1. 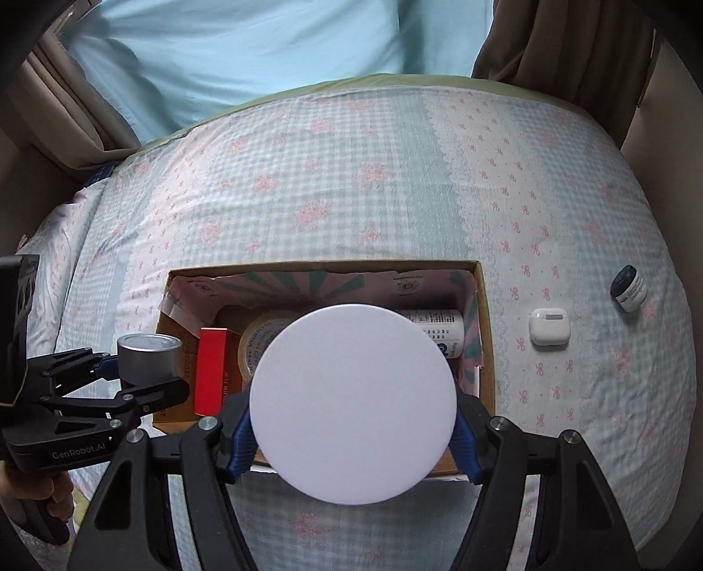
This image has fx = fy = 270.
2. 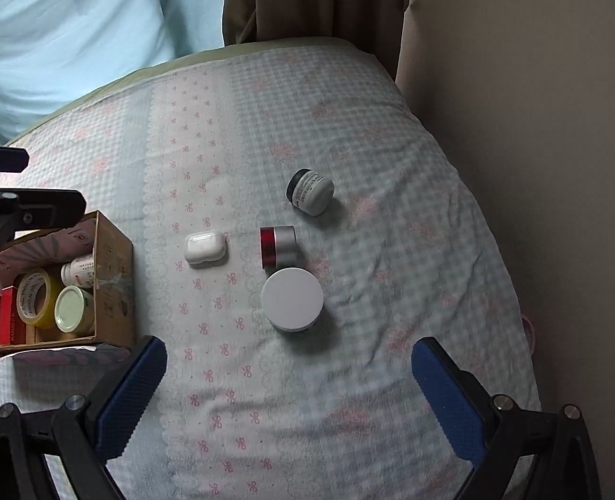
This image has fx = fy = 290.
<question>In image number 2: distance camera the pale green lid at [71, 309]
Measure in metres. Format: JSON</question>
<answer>{"estimate_m": 0.302}</answer>
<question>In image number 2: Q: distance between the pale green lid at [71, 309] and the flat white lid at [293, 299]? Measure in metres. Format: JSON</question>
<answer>{"estimate_m": 0.315}</answer>
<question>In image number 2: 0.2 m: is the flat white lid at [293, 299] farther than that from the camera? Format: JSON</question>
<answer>{"estimate": true}</answer>
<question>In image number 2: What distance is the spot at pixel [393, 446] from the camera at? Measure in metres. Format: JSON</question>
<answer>{"estimate_m": 0.278}</answer>
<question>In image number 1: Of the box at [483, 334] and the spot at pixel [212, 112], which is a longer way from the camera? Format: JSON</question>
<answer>{"estimate": "spot at pixel [212, 112]"}</answer>
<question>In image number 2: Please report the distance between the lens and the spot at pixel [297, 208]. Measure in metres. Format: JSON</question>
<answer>{"estimate_m": 0.412}</answer>
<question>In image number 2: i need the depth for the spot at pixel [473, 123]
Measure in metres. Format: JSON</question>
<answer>{"estimate_m": 0.533}</answer>
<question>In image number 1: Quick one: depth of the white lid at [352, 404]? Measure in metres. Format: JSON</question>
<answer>{"estimate_m": 0.076}</answer>
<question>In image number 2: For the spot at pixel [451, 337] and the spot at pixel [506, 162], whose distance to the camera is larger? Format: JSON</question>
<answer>{"estimate": "spot at pixel [506, 162]"}</answer>
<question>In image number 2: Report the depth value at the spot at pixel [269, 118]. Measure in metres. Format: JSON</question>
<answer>{"estimate_m": 0.485}</answer>
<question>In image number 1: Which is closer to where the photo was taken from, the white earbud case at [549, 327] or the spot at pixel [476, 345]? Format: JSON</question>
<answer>{"estimate": "spot at pixel [476, 345]"}</answer>
